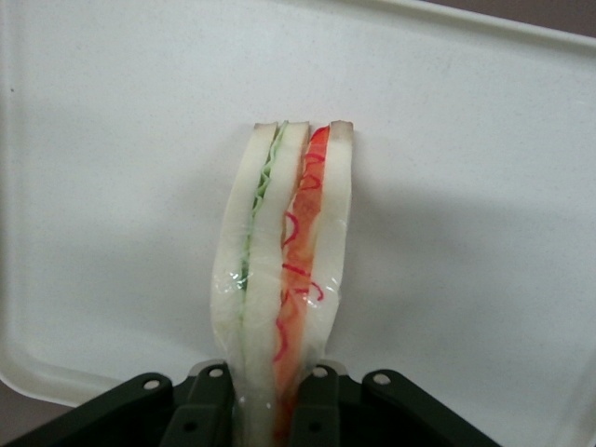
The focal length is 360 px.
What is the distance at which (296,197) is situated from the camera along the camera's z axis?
0.455 feet

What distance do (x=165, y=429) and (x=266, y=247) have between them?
62mm

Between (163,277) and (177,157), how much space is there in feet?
0.24

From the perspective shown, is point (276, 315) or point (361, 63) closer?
point (276, 315)

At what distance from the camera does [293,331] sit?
114 millimetres

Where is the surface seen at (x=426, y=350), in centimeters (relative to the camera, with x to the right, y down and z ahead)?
(7.5, 7.3, 21.5)

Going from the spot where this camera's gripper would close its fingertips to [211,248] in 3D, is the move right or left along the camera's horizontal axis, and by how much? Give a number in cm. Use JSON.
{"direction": "left", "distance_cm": 3.9}

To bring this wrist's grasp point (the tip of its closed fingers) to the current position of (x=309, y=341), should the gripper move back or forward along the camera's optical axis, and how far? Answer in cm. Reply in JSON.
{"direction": "back", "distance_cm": 4.8}

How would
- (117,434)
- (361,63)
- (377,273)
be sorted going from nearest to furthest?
(117,434)
(361,63)
(377,273)

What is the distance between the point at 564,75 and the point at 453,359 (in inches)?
6.33

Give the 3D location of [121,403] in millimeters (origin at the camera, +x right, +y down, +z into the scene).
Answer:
(-50, 49, 101)

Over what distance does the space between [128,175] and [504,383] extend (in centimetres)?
25.1

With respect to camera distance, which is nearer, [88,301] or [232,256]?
[232,256]

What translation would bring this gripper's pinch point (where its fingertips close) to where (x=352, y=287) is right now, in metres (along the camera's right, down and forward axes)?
(0.042, -0.019, 0.044)

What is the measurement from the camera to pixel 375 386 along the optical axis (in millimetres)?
109

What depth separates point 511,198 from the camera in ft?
0.61

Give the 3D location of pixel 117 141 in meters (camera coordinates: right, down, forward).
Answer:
(-0.099, -0.047, 0.195)

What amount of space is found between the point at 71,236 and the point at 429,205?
0.21 m

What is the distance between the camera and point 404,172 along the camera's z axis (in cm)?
18.8

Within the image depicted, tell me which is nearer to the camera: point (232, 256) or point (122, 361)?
point (232, 256)

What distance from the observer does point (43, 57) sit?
18.6 centimetres

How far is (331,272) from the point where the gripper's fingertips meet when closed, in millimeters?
57

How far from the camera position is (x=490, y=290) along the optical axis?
0.20m

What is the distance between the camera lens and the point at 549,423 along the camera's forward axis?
0.22 meters

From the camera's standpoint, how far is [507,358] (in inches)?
8.34

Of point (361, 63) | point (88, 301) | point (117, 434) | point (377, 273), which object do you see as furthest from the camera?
point (88, 301)

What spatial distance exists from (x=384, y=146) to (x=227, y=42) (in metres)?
0.09
